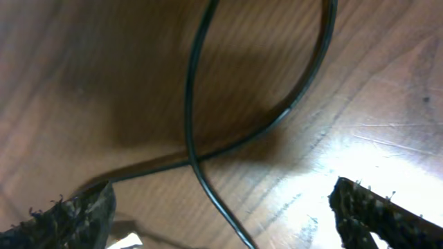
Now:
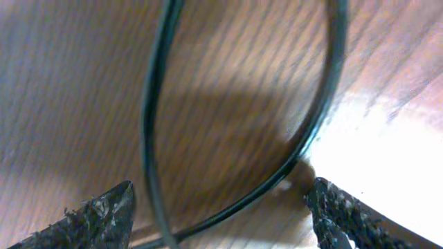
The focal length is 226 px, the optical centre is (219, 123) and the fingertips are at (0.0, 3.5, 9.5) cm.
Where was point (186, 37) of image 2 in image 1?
[219, 15]
